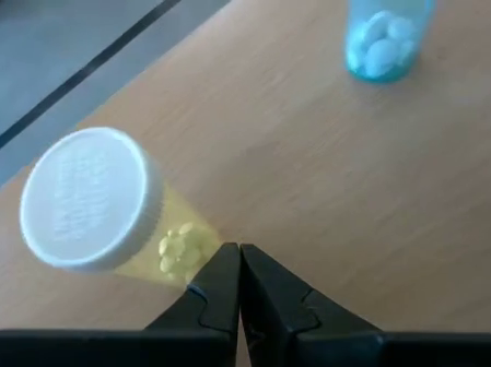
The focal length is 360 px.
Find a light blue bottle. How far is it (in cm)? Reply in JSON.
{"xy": [388, 22], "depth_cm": 10.1}
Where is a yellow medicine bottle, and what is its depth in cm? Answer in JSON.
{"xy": [82, 187], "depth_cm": 6.7}
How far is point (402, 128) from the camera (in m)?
0.111
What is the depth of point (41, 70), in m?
1.770
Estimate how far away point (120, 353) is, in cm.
3.5
